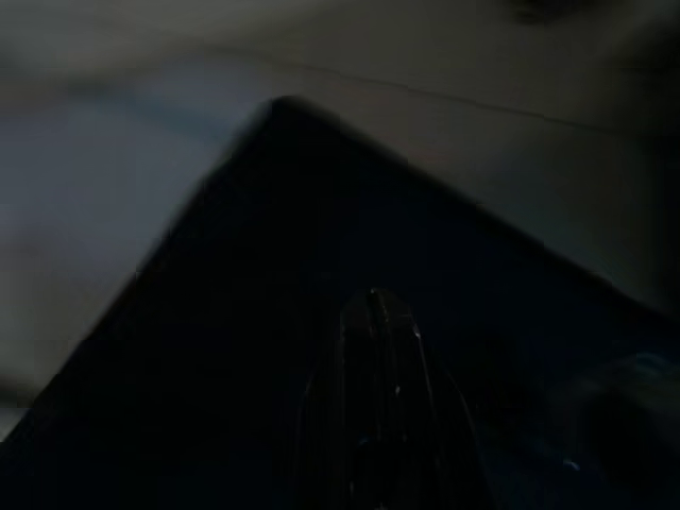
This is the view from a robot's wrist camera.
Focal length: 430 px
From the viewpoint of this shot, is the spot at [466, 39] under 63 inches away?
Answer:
Yep
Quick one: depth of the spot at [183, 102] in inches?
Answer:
32.0 inches
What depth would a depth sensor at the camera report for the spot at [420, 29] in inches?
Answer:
34.8 inches
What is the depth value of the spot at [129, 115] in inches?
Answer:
31.7 inches
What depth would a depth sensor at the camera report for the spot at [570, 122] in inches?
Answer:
34.4 inches
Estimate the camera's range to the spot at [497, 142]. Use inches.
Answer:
33.6 inches
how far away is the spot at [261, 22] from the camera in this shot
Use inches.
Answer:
33.8 inches
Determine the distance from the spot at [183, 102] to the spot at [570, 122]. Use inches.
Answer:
30.6 inches
